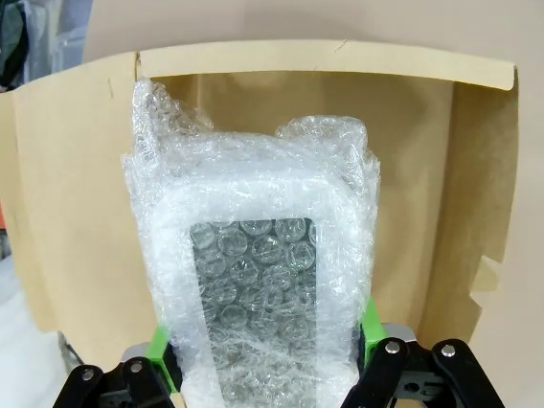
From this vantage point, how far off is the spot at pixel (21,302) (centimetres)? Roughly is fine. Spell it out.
One hundred eighteen centimetres
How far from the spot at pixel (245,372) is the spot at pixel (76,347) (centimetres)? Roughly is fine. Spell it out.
Twenty-three centimetres
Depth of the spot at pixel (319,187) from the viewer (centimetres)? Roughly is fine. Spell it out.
Ten centimetres
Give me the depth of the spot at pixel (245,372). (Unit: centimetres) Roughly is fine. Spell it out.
Twelve centimetres
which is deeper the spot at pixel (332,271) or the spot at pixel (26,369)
The spot at pixel (26,369)
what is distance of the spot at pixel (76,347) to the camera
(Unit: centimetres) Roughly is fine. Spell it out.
Twenty-six centimetres
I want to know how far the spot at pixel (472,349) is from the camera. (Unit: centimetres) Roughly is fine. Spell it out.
Twenty-eight centimetres
